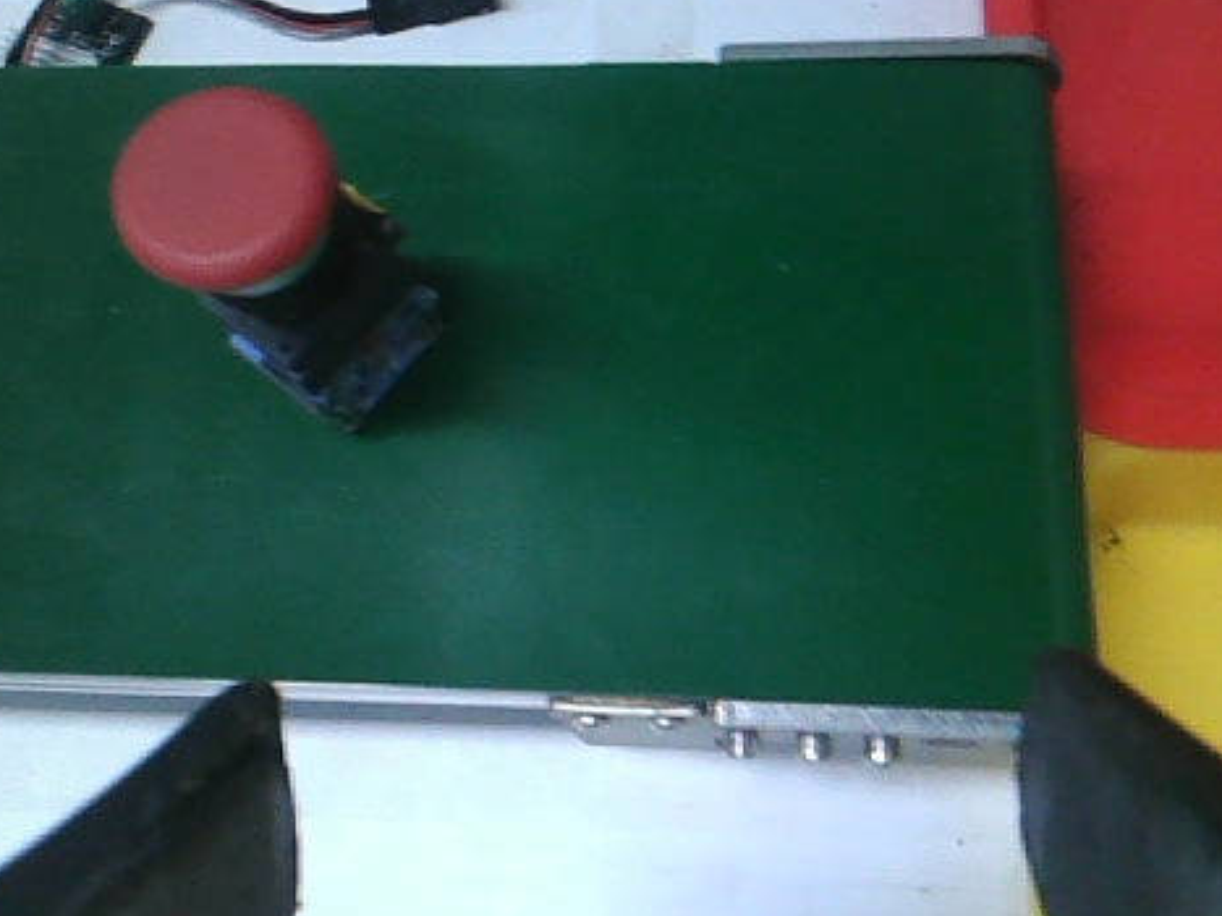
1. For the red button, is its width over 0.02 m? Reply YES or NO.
YES
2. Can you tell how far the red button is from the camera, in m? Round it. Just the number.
0.21
